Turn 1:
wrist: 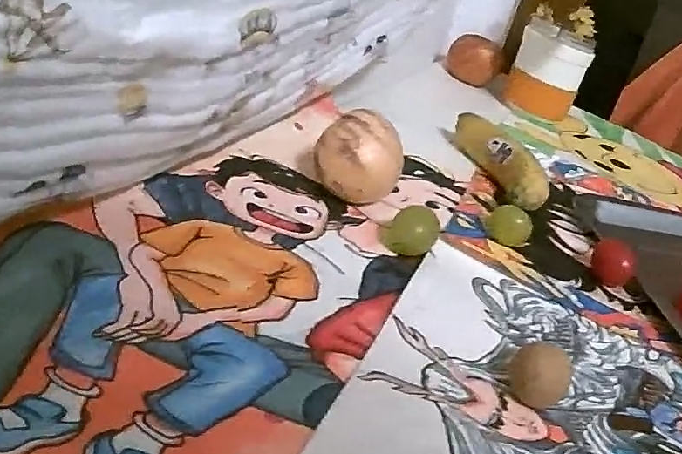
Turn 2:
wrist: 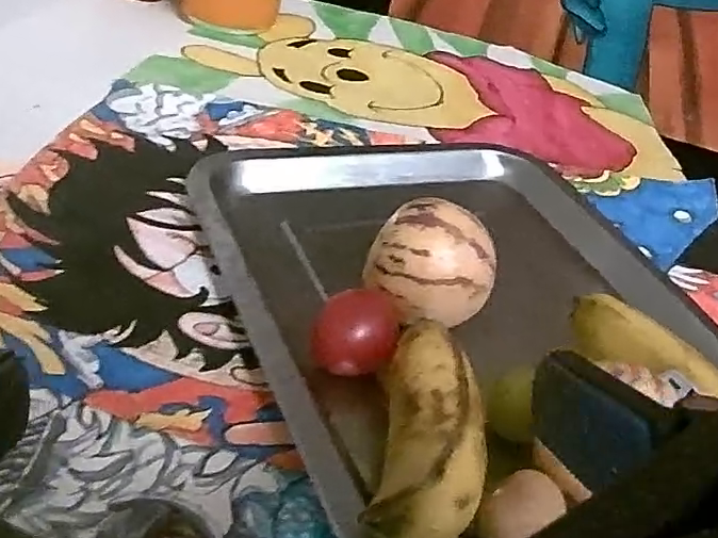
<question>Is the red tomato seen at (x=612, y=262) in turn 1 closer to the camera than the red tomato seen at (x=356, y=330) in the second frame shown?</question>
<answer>no</answer>
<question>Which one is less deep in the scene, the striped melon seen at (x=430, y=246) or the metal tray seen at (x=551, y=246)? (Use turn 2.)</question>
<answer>the striped melon</answer>
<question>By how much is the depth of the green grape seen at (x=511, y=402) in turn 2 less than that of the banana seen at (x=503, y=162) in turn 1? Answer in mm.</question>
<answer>198 millimetres</answer>
